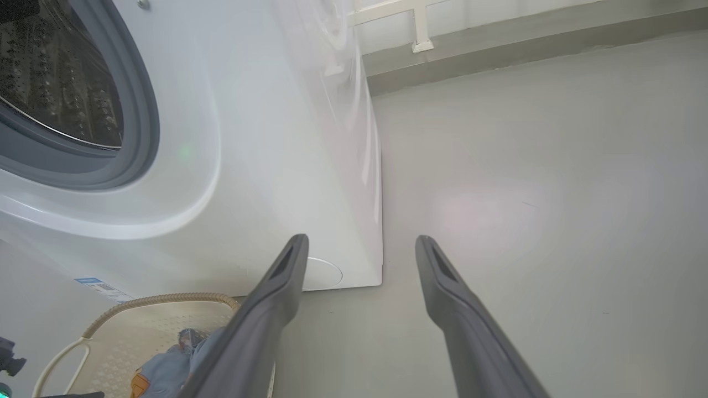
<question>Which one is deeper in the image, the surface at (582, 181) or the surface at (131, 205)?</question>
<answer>surface at (582, 181)</answer>
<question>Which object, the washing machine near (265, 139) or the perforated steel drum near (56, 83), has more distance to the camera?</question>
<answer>perforated steel drum</answer>
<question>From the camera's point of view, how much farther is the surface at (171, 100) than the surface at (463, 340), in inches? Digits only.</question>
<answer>7.3</answer>
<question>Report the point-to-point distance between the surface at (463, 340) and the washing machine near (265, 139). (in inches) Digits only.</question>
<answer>9.6</answer>
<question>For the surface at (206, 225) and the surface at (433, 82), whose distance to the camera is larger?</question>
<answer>surface at (433, 82)</answer>
